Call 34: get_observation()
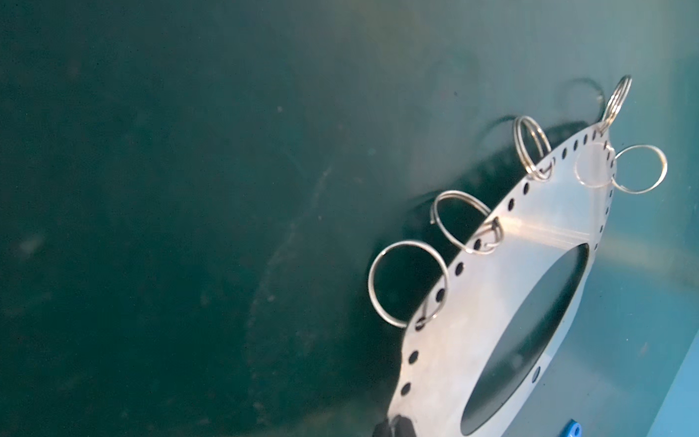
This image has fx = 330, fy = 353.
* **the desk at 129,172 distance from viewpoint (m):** 0.064
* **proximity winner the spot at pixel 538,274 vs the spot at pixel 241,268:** spot at pixel 241,268
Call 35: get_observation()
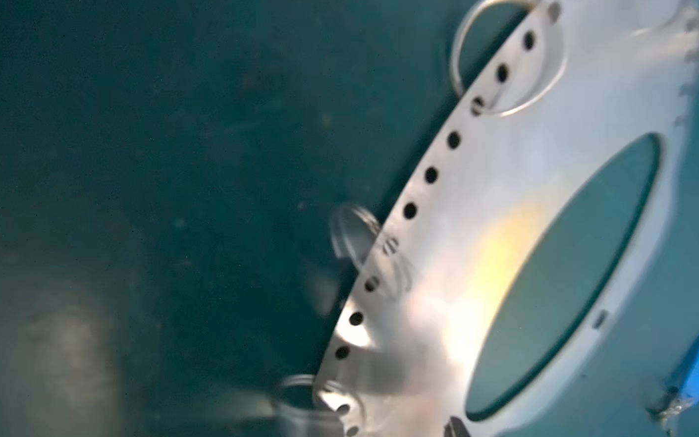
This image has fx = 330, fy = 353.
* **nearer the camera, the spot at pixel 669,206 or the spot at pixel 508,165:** spot at pixel 508,165
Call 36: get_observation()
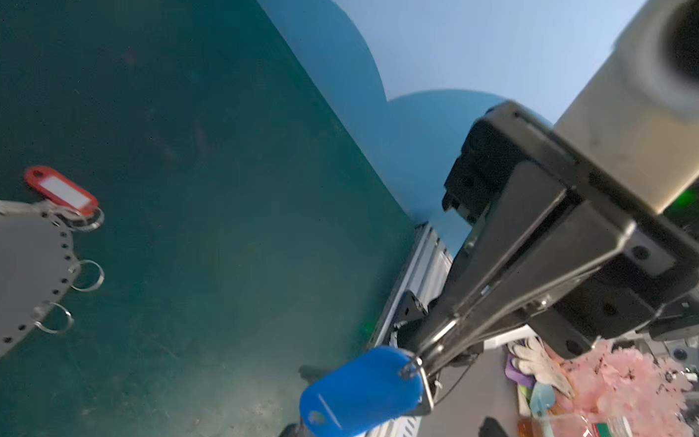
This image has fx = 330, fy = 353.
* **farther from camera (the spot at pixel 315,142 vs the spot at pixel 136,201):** spot at pixel 315,142
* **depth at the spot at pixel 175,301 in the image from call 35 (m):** 0.073
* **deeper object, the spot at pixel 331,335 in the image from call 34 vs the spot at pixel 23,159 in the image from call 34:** spot at pixel 331,335 in the image from call 34
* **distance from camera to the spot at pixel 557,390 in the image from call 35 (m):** 0.130
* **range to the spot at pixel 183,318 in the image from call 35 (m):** 0.074
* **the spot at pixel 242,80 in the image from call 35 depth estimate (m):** 0.066
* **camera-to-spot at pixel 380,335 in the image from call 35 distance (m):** 0.090
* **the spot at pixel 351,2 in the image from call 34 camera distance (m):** 0.076
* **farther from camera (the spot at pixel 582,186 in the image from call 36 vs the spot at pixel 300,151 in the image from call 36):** spot at pixel 300,151 in the image from call 36
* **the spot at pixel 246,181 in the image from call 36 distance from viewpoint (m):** 0.440
